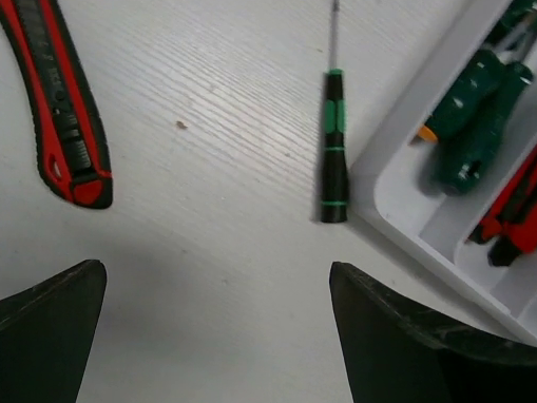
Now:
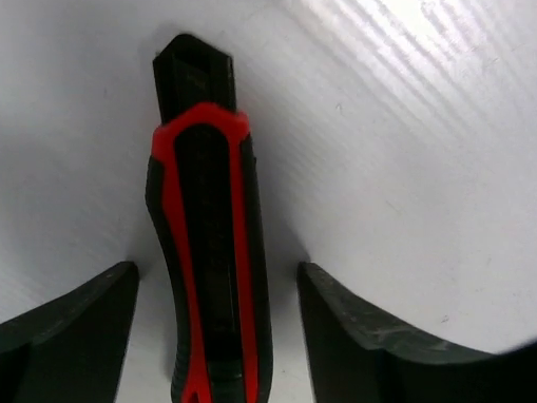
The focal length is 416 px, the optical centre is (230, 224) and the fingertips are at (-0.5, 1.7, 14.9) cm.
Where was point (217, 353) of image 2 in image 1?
[57, 114]
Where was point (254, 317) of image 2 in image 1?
[81, 95]
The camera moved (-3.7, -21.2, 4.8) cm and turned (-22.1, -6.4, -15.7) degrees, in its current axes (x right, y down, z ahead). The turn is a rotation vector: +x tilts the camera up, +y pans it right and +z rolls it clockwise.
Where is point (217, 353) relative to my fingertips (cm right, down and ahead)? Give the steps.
Match in image 1: (57, 114)
Lens distortion: small
Without the rotation = (57, 114) rotated by (22.1, 6.4, 15.7) degrees = (144, -126)
Parallax in y = -126 - 353 = -479 px
Pixels from centre = -126 - 224 = -350 px
Depth = (focal length * move down - pixels from centre * move ahead) / parallax = (416 * (-21.2) - (-350) * 4.8) / (-479) = (-8819.2 - (-1680)) / (-479) = -7139.2 / (-479) = 14.9 cm
Right of the camera = (x - centre x) * depth / focal length = (217 - 230) * 14.9 / 416 = -0.5 cm
Down from the camera = (y - centre y) * depth / focal length = (353 - 224) * 14.9 / 416 = 4.6 cm
From the fingertips = (right, down, depth) - fingertips = (-0.5, 4.6, 14.9) - (-0.5, 1.7, 14.9) = (0.0, 2.9, 0.0) cm
Between the fingers? no
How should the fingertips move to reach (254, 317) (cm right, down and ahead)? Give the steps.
Match in image 1: (81, 95)
Lens distortion: small
Without the rotation = (81, 95) rotated by (22.1, 6.4, 15.7) degrees = (175, -148)
Parallax in y = -148 - 317 = -465 px
Pixels from centre = -148 - 224 = -372 px
Depth = (focal length * move down - pixels from centre * move ahead) / parallax = (416 * (-21.2) - (-372) * 4.8) / (-465) = (-8819.2 - (-1785.6)) / (-465) = -7033.6 / (-465) = 15.1 cm
Right of the camera = (x - centre x) * depth / focal length = (254 - 230) * 15.1 / 416 = 0.9 cm
Down from the camera = (y - centre y) * depth / focal length = (317 - 224) * 15.1 / 416 = 3.4 cm
From the fingertips = (right, down, depth) - fingertips = (0.9, 3.4, 15.1) - (-0.5, 1.7, 14.9) = (1.4, 1.7, 0.2) cm
Between the fingers? maybe
